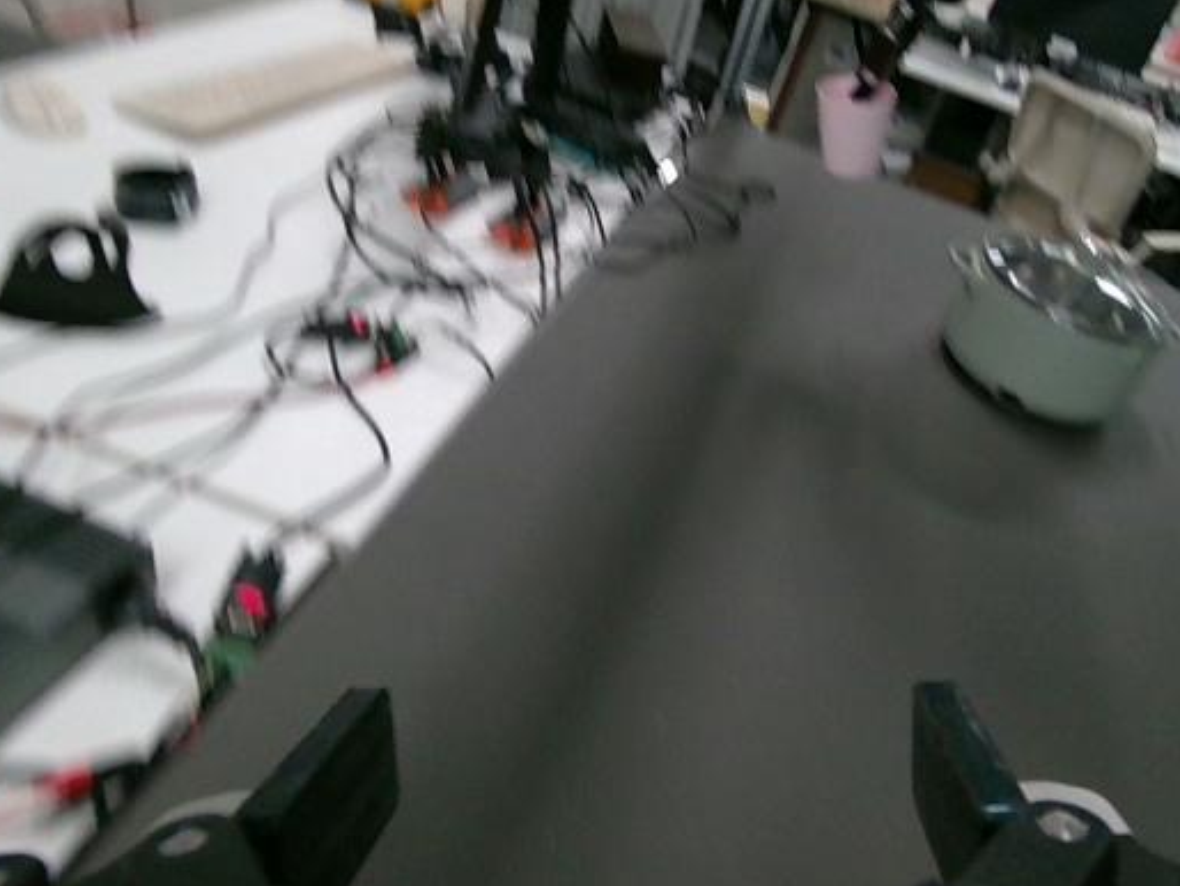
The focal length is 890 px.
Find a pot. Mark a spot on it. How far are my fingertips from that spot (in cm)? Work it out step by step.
Where the fingertips would meet: pixel (656, 740), depth ≈ 16.4 cm
Pot: pixel (1054, 324), depth ≈ 99.3 cm
Ahead = object depth - fingertip depth = 99.3 - 16.4 = 82.9 cm
Right of the fingertips ≈ 39.4 cm
Down from the fingertips ≈ -15.1 cm
Total distance = sqrt(ahead^2 + right^2 + down^2) = sqrt(82.9^2 + 39.4^2 + (-15.1)^2) = 93.0 cm
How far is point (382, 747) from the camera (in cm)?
14.7
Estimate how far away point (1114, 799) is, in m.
0.661
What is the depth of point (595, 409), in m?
0.851
